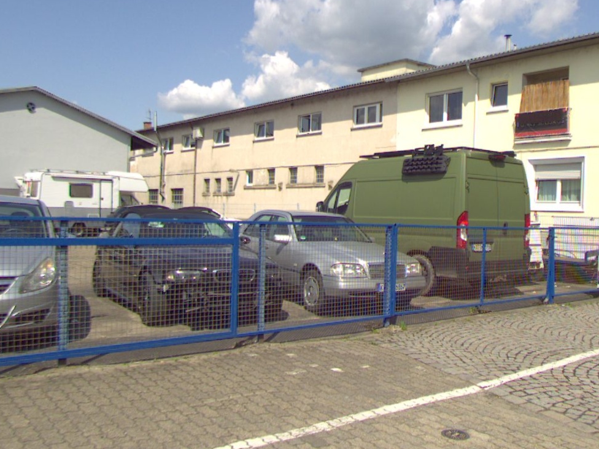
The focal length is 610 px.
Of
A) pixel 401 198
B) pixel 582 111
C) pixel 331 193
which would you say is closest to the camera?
pixel 401 198

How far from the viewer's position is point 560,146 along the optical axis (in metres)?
20.5

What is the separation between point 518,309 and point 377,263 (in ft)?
8.41

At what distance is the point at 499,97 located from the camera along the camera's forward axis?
22.6 m

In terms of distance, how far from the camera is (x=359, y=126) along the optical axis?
28.3m

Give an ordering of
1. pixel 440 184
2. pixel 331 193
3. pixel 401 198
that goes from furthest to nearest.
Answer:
pixel 331 193 → pixel 401 198 → pixel 440 184

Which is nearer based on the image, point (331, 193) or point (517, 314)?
point (517, 314)

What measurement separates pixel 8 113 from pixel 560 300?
29327 mm

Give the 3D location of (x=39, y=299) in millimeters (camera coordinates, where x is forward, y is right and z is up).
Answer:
(5841, -2434, -673)

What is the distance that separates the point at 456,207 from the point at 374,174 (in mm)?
2140

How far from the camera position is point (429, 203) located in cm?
1057

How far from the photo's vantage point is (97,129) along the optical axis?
34.3m

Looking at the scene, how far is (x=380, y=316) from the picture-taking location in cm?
754

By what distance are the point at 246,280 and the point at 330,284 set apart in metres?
1.07

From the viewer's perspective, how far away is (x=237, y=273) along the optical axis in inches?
279

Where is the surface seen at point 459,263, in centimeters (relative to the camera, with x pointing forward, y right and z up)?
(853, 227, -53)

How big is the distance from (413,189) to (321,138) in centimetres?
2000

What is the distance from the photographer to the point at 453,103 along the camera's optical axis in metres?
28.3

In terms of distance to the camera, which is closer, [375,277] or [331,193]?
[375,277]

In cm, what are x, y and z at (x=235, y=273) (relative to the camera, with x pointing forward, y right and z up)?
(666, -69, -52)

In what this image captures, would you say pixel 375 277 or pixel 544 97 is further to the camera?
pixel 544 97

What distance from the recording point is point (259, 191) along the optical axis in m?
34.9

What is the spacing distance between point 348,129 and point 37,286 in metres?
24.1
